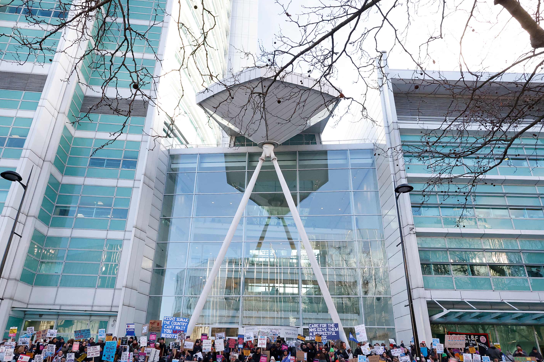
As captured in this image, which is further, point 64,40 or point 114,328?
point 64,40

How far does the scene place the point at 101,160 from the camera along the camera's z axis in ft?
94.4

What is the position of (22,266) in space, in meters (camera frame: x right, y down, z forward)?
(-15.44, 5.31, 23.38)

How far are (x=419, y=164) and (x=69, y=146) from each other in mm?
25732

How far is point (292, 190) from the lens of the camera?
29180mm

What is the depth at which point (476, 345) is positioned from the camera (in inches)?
724

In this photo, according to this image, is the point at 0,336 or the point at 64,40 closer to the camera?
the point at 0,336

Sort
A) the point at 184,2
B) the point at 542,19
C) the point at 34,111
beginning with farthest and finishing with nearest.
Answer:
1. the point at 184,2
2. the point at 34,111
3. the point at 542,19

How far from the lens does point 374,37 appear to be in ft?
20.1

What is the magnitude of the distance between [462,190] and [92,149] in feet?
86.1

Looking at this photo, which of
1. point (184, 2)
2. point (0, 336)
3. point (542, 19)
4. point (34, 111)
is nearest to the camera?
point (542, 19)

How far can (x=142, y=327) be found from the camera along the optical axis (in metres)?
23.4

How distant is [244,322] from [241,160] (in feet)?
40.8

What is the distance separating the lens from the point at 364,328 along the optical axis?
19.2m

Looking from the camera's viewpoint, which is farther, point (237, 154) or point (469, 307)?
point (237, 154)

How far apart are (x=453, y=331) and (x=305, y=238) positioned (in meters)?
10.7

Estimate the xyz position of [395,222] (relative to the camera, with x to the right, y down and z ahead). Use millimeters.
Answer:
(8114, 2801, 25287)

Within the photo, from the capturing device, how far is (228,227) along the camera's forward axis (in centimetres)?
2775

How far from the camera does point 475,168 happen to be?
2110cm

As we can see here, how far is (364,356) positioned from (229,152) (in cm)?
2085

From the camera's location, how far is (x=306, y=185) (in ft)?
96.1

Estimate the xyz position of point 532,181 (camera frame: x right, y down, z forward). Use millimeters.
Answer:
(17954, 52, 26679)

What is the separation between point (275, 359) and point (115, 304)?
13.2 meters
